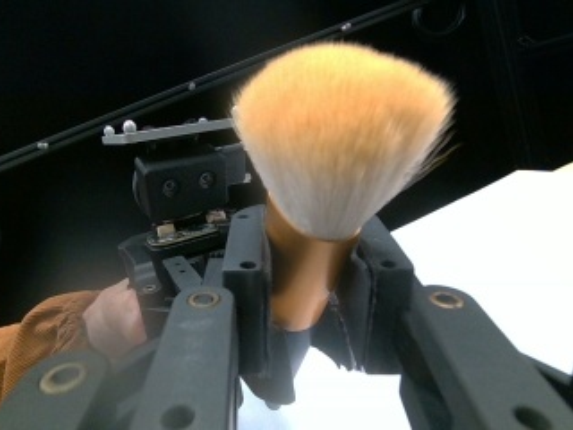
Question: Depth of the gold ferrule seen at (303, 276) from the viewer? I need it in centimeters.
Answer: 9.0

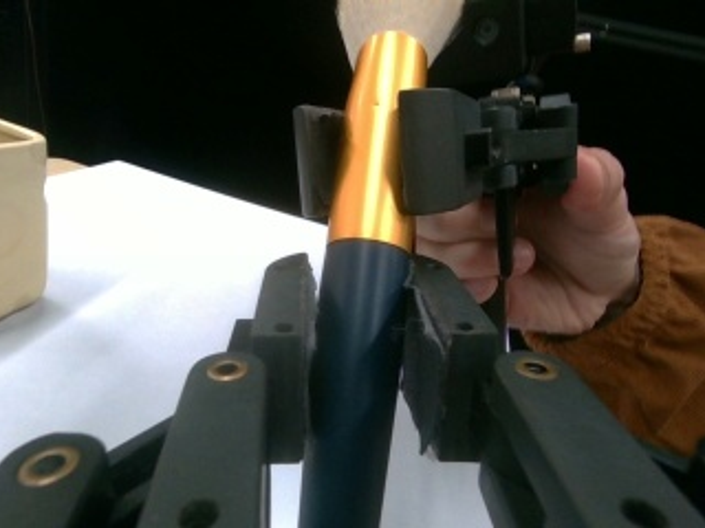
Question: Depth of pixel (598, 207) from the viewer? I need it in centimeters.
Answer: 17.1

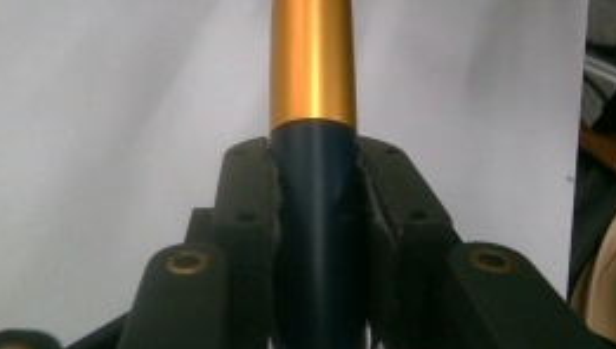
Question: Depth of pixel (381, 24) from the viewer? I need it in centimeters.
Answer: 21.6

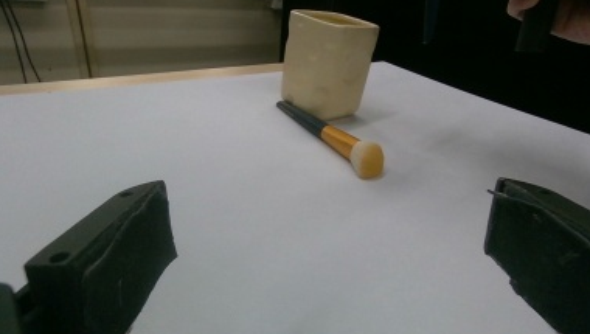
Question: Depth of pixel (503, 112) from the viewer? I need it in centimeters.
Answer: 53.3

